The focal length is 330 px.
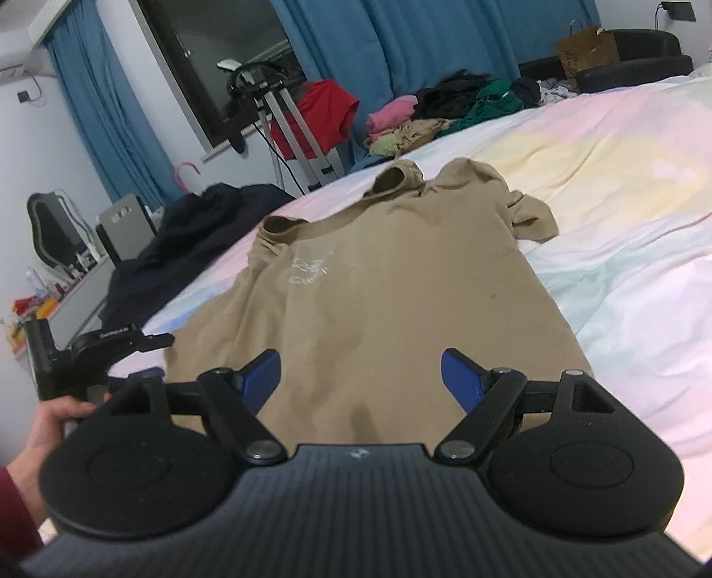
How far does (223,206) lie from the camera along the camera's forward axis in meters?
0.604

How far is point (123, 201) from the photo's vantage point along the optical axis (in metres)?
1.237

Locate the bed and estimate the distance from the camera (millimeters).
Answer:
[623, 249], 230 millimeters

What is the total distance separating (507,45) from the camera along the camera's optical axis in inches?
47.58

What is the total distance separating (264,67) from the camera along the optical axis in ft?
3.463

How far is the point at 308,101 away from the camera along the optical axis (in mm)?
1130

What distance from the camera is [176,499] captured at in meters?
0.038

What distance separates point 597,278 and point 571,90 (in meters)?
1.367

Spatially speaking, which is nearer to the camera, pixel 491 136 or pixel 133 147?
pixel 491 136

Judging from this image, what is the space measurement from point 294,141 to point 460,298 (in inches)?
40.72

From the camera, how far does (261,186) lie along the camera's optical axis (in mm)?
686

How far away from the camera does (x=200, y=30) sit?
4.495 feet

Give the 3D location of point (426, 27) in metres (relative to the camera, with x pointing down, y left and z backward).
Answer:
(-1.174, -0.300, -1.206)

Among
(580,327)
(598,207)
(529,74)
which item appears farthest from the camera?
(529,74)

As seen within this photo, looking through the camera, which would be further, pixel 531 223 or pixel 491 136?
pixel 491 136

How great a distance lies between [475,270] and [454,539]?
24.5 centimetres

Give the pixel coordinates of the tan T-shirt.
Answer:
(383, 285)

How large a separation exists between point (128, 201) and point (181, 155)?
0.592m

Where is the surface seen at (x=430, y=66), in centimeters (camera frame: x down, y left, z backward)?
(-99.3, -32.1, -131.1)
